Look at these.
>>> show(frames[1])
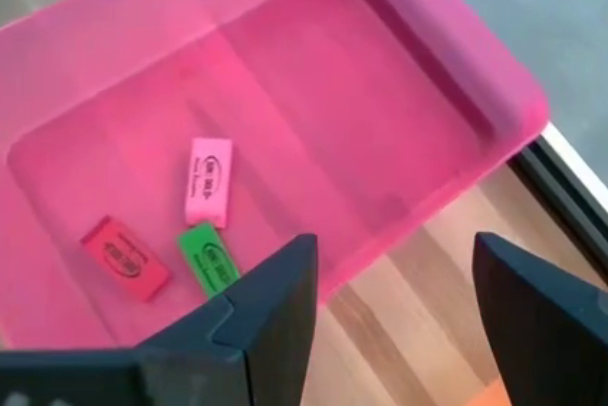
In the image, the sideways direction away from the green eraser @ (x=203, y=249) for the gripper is right.
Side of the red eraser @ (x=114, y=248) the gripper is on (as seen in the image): right
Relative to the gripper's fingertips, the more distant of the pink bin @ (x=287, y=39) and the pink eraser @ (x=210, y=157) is the pink bin.
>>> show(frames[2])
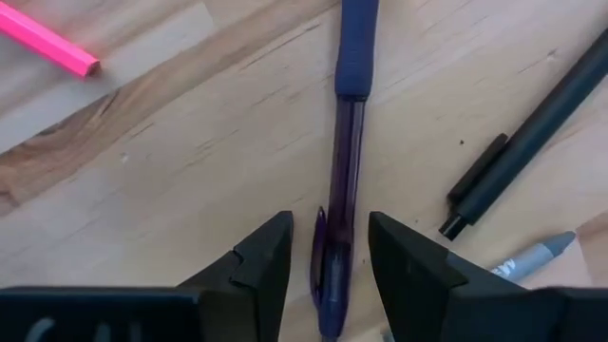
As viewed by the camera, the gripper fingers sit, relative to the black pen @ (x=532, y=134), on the left.
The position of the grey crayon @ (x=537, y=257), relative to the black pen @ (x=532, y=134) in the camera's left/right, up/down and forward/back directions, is 0.012 metres to the right, 0.043 metres down and 0.014 metres forward.
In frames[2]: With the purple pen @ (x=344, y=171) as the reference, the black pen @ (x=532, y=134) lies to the right in the picture.
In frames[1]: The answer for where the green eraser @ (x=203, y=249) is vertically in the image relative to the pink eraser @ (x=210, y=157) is down.
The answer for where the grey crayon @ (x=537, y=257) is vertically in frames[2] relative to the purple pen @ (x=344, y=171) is down.
